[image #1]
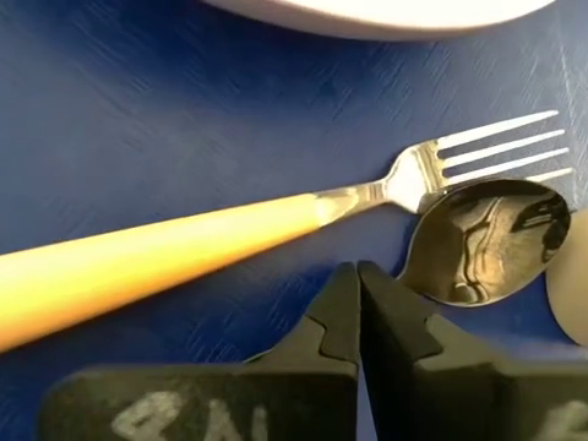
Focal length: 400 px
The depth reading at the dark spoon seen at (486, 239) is 0.123 meters.
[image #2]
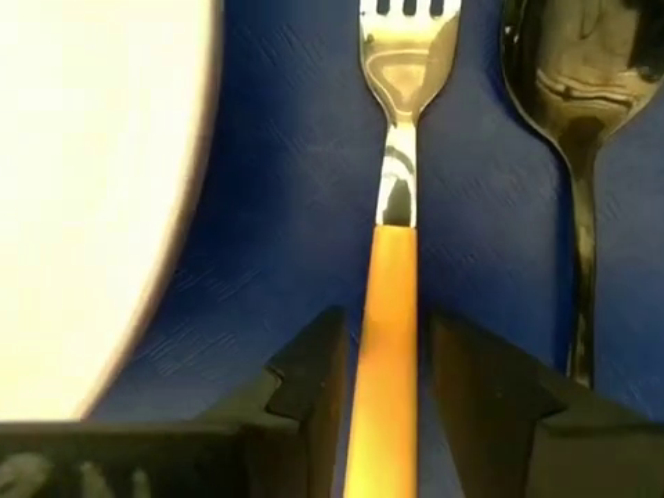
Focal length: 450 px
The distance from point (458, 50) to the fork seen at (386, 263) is 0.053 meters.
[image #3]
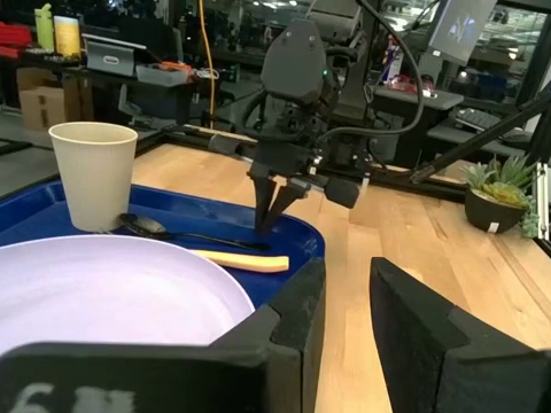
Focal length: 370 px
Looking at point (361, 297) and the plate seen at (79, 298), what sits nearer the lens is the plate seen at (79, 298).
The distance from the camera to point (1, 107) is 3.549 meters.
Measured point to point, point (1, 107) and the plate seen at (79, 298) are 4.042 meters apart.
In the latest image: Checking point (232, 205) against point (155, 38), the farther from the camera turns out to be point (155, 38).
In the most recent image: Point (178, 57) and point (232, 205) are 2.200 meters apart.
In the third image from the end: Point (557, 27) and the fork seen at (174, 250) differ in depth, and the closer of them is the fork seen at (174, 250).
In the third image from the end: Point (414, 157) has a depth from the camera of 0.124 meters.
